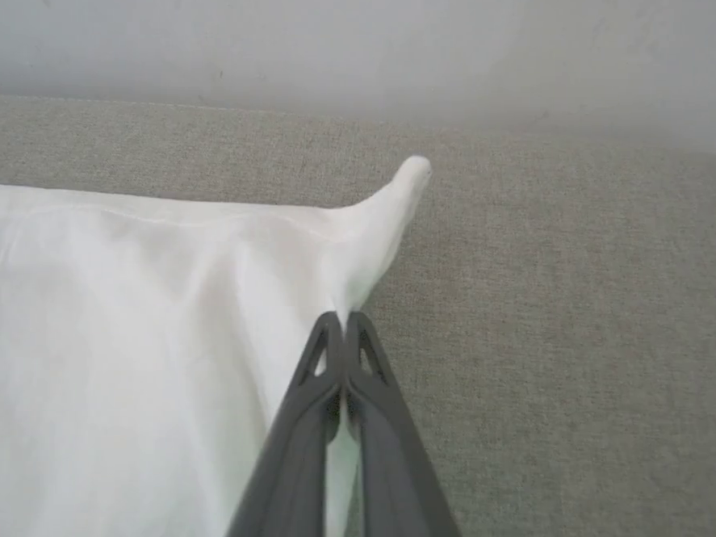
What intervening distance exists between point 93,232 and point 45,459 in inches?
3.92

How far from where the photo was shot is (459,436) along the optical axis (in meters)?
0.156

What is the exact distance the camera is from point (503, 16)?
10.16 inches

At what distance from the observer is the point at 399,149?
237 millimetres

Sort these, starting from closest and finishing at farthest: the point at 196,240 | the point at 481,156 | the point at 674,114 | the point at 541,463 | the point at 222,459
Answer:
1. the point at 222,459
2. the point at 541,463
3. the point at 196,240
4. the point at 481,156
5. the point at 674,114

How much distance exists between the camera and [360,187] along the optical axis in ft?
0.719

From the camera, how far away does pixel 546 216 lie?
216 millimetres

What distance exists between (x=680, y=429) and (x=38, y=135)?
36.8 centimetres

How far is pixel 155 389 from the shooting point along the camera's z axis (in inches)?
5.82

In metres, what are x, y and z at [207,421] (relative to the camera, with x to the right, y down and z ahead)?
(-0.054, 0.055, 0.139)

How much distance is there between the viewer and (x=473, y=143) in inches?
9.58

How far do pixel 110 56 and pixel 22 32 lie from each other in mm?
70

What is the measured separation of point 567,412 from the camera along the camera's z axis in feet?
0.541

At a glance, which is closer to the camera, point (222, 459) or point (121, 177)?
point (222, 459)

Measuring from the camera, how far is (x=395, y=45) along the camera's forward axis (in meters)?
0.286

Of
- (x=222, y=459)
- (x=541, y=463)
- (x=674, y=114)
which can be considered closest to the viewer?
(x=222, y=459)

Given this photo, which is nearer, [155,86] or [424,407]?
[424,407]

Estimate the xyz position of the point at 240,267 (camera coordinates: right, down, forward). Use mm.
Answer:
(-51, 0, 170)

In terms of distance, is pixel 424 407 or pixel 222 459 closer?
pixel 222 459

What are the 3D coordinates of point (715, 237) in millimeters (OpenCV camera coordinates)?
(200, -18, 221)

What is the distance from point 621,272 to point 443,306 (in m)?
0.096

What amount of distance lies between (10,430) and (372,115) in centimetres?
32.1

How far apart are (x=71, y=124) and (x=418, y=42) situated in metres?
0.236
